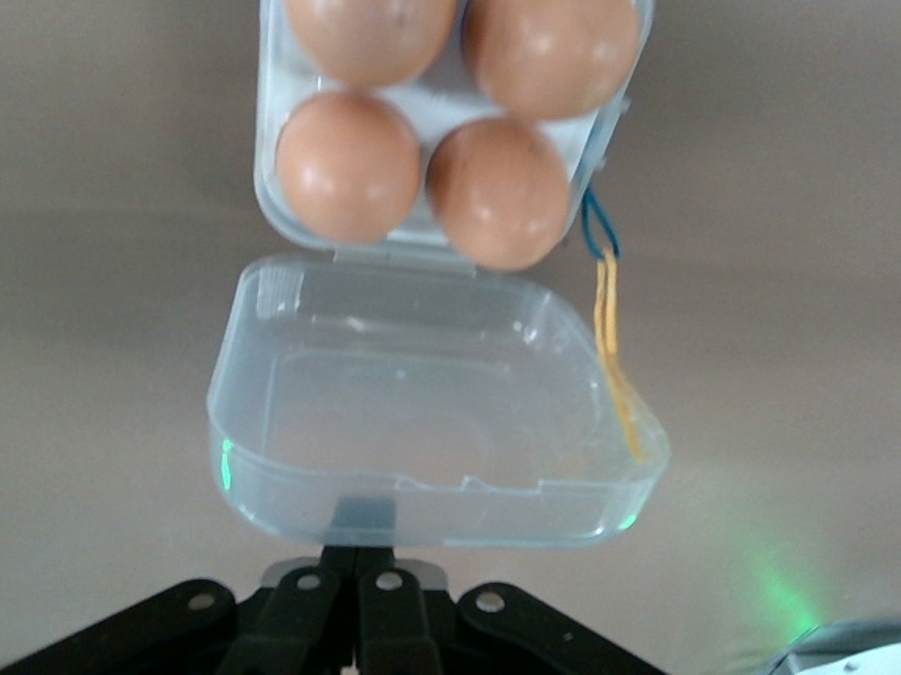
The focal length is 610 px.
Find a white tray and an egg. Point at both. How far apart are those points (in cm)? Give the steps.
White tray: at (445, 96), depth ≈ 18.1 cm
Egg: at (502, 194), depth ≈ 18.2 cm
Gap in the image plane ≈ 3.4 cm
Depth gap = 18.2 - 18.1 = 0.1 cm
Distance = √(gap in the image plane² + depth gap²) = √(3.4² + 0.1²) = 3.4 cm
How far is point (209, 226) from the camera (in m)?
0.231
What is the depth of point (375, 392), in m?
0.226
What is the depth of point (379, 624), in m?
0.101
